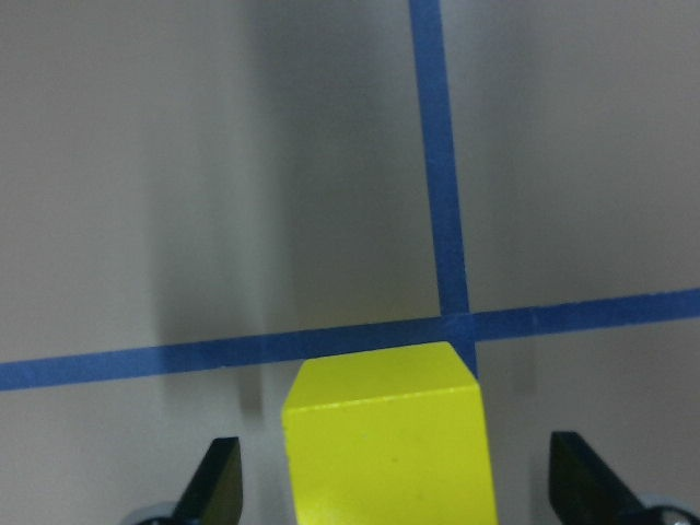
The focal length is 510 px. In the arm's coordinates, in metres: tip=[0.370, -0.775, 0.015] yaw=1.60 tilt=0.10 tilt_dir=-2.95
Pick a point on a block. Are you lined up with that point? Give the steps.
Block: at (384, 438)
Where the gripper would land: (392, 446)
Error right in the image: about -0.003 m
Error up in the image: about 0.016 m
Image right, in the arm's axes = (cos(yaw), sin(yaw)) = (cos(1.60), sin(1.60)) = (-0.029, 1.000)
Image up, in the arm's axes = (-sin(yaw), cos(yaw)) = (-1.000, -0.029)
Move = error right * image right + error up * image up = -0.003 * (-0.029, 1.000) + 0.016 * (-1.000, -0.029) = (-0.016, -0.003) m
Goal = tip + move = (0.370, -0.775) + (-0.016, -0.003) = (0.354, -0.778) m
Length of the move = sqrt((-0.016)^2 + (-0.003)^2) = 0.016 m
Lined up (within 0.02 m)? 0.016 < 0.02, so yes
